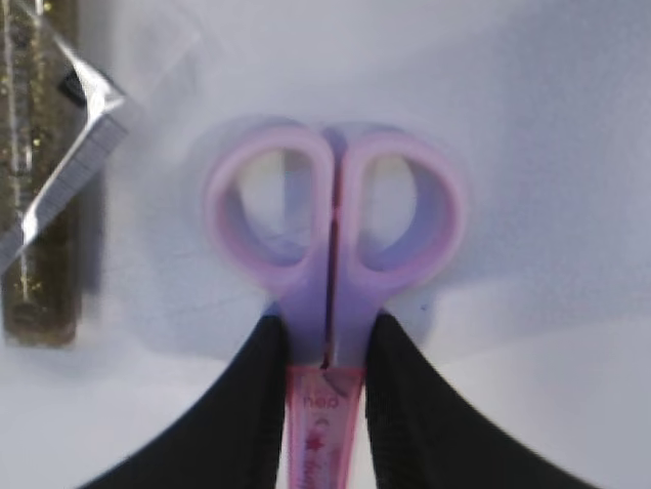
Tell me which of the spot at (x=523, y=165) and the spot at (x=498, y=461) sits nearer to the lens. -> spot at (x=498, y=461)
Does this frame include the pink scissors? -> Yes
